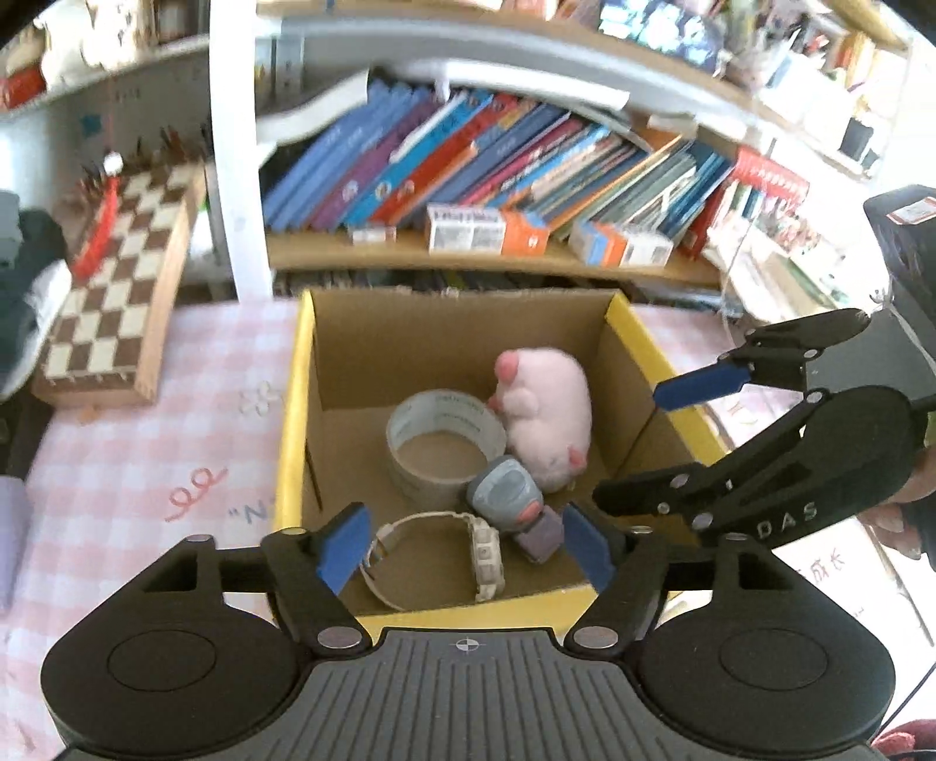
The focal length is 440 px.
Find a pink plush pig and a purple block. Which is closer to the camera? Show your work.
Pink plush pig: pixel (547, 413), depth: about 30.5 cm
Purple block: pixel (542, 537), depth: about 27.2 cm
Comparison: 27.2 < 30.5
Answer: purple block
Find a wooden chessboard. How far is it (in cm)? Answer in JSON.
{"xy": [117, 287], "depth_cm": 30.9}
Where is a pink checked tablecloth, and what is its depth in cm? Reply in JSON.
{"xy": [134, 469], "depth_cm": 28.3}
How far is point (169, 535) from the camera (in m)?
0.25
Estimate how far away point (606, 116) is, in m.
0.45
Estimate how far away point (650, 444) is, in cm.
29.2
